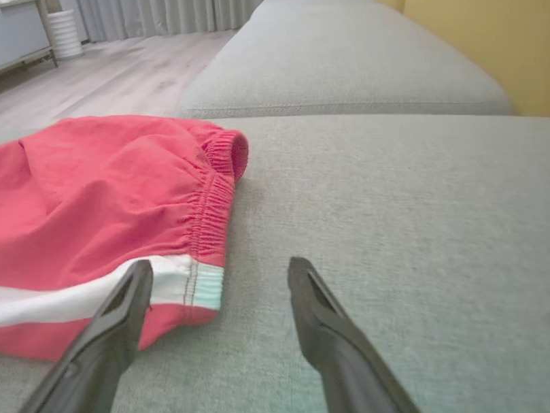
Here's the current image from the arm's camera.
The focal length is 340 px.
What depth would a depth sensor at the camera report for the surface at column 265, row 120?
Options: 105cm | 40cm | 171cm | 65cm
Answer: 40cm
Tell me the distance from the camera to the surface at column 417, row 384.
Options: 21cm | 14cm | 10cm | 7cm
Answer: 14cm
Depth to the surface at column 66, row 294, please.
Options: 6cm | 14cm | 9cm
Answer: 14cm
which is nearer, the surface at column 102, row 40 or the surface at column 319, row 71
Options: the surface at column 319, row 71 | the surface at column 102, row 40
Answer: the surface at column 319, row 71
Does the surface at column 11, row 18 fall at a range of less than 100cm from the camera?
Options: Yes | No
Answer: No
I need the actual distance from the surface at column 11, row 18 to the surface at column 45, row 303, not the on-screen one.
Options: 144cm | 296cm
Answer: 296cm
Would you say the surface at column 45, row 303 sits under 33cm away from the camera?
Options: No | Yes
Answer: Yes
